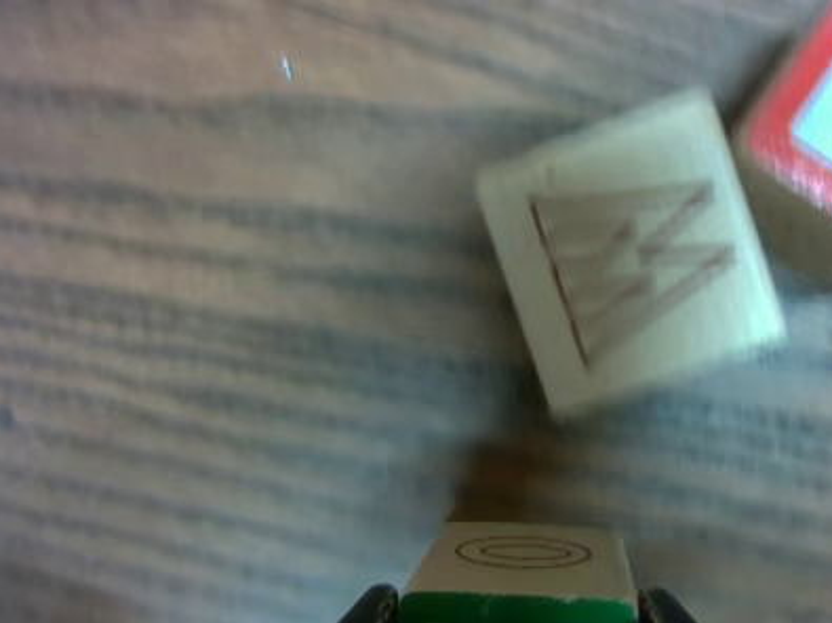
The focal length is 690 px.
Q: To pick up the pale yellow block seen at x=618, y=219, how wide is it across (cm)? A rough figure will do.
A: 3 cm
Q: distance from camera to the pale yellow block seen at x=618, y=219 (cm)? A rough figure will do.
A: 8 cm
